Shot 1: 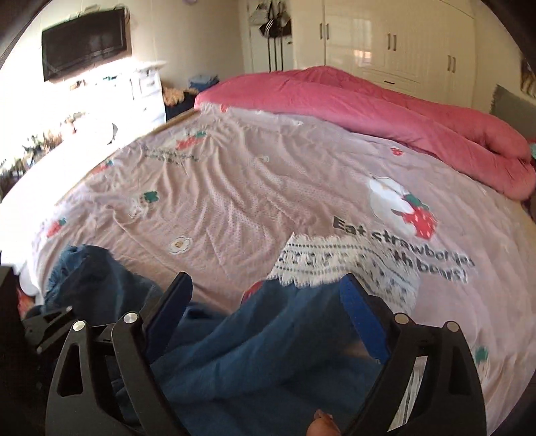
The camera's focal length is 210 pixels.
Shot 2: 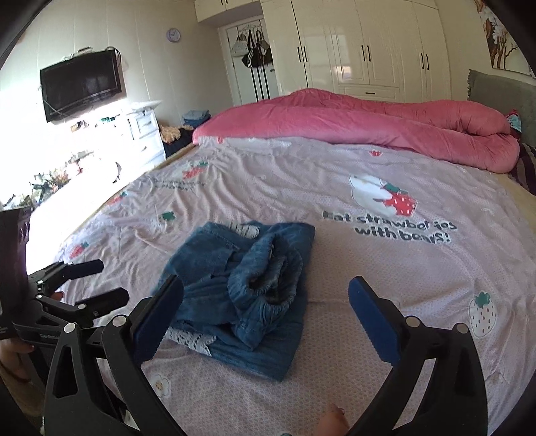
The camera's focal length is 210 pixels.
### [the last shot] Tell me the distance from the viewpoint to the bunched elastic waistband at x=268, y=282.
It's roughly 19.4 cm from the lens.

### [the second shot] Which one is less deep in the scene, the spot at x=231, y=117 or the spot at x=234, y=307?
The spot at x=234, y=307, by the look of it.

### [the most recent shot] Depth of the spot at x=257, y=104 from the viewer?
Estimated at 94.7 cm.

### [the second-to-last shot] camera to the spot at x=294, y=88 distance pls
That's 61.6 cm.

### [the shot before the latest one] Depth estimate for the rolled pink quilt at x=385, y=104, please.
About 47.4 cm.

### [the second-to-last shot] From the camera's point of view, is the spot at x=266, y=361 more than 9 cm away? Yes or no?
Yes

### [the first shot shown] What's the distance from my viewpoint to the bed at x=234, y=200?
It's about 33.1 cm away.

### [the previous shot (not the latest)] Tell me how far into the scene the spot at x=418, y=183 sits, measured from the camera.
33.9 cm.

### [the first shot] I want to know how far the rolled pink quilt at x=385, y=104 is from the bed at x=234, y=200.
approx 54.4 cm

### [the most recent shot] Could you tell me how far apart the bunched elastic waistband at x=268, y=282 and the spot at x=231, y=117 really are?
Estimated: 91.8 cm.

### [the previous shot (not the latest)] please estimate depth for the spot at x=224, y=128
Looks like 57.4 cm.

